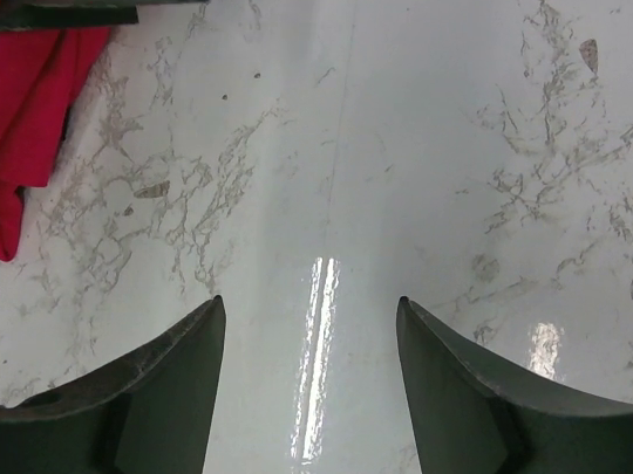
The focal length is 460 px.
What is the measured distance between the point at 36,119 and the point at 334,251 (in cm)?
19.7

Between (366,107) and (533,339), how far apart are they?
13.9 centimetres

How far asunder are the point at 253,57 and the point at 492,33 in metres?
0.126

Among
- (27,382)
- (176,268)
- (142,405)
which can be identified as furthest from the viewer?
(27,382)

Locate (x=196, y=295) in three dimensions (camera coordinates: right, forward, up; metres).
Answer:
(-0.070, 0.265, -0.034)

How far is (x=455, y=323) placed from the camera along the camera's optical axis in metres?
0.218

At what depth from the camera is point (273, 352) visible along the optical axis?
0.247 m

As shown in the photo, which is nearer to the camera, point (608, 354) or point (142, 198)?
point (608, 354)

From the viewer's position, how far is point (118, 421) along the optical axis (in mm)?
69

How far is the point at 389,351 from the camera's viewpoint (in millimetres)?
227

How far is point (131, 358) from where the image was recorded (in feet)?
0.317

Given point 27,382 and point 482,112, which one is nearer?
point 482,112

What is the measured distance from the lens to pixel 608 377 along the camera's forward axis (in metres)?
0.196

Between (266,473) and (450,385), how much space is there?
0.191m

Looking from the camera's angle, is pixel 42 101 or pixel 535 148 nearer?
pixel 535 148

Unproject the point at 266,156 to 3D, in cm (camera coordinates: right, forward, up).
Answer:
(-2.7, 25.4, 4.5)

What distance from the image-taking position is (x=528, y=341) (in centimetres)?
20.7

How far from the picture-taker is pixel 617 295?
0.197 metres

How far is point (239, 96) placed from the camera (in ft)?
0.859

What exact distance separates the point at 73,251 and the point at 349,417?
0.205 metres

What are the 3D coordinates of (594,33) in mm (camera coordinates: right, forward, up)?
(125, 205, 91)

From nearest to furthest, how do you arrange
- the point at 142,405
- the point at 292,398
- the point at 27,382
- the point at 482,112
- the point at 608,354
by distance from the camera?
the point at 142,405 → the point at 608,354 → the point at 482,112 → the point at 292,398 → the point at 27,382

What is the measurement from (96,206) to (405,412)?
0.732 ft
